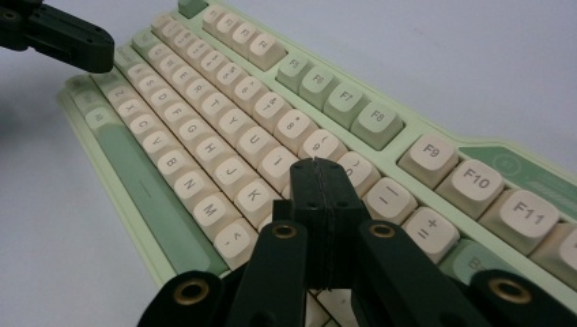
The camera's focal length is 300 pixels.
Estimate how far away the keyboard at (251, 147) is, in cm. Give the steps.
Real size ≈ 25.1 cm
Endpoints: (78, 136), (556, 167)
Size in pixels = √((556 − 78)² + (167 − 136)²) = 479 px
Distance from the camera = focal length × real size / size in pixels = 300 × 25.1 / 479 = 15.7 cm
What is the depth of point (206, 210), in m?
0.134
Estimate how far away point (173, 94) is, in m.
0.181
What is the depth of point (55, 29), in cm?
16.3
